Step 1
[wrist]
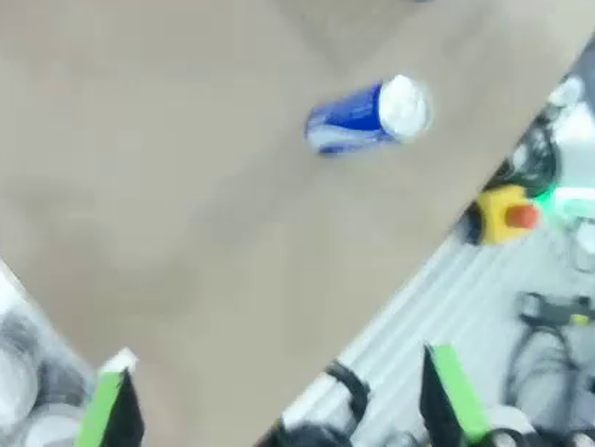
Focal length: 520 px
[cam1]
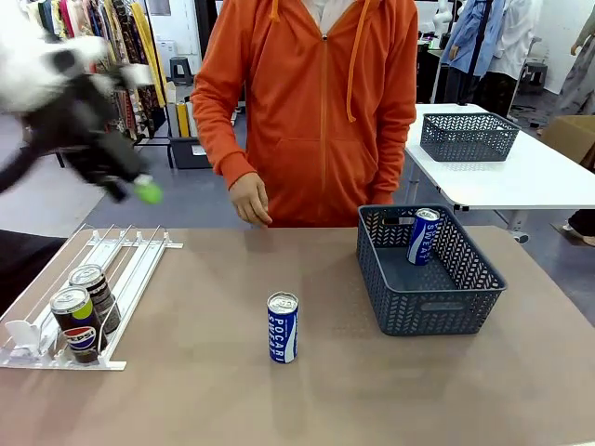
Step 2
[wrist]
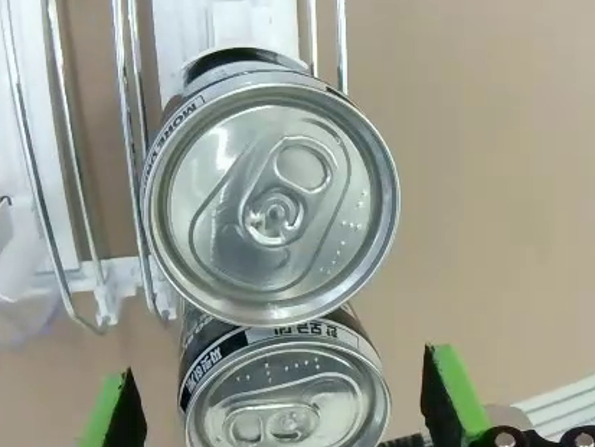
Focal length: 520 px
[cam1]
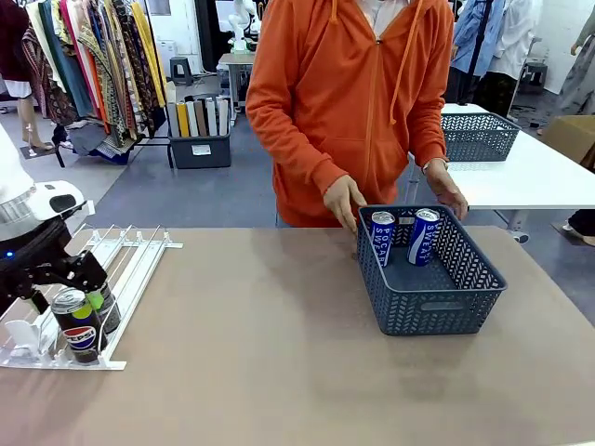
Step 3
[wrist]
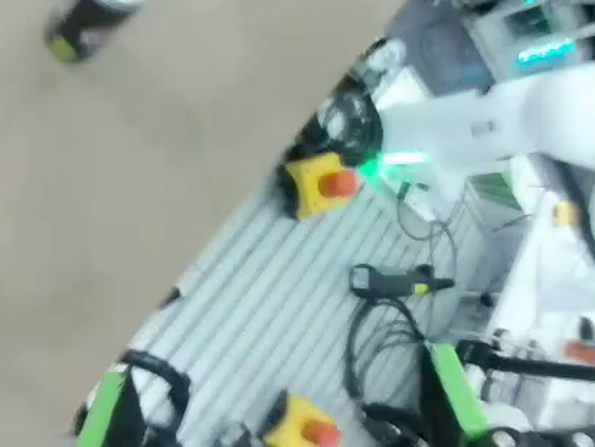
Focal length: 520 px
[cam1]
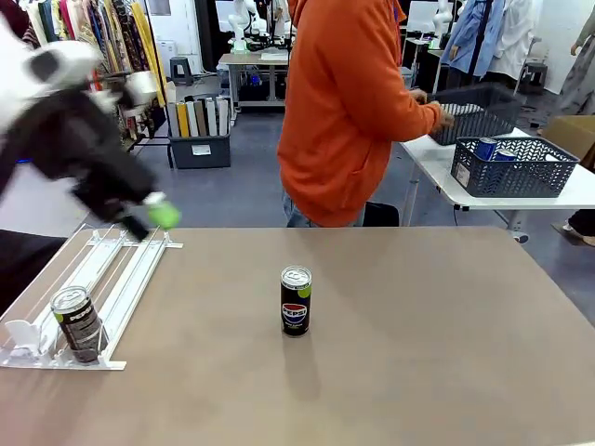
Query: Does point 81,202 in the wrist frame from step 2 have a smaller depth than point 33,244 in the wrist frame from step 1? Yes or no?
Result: Yes.
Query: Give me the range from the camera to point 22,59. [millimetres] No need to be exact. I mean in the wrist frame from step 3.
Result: 399
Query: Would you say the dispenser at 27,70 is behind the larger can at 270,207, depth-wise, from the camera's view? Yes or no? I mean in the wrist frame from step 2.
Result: Yes.
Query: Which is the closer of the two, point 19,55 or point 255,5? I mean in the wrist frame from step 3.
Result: point 19,55
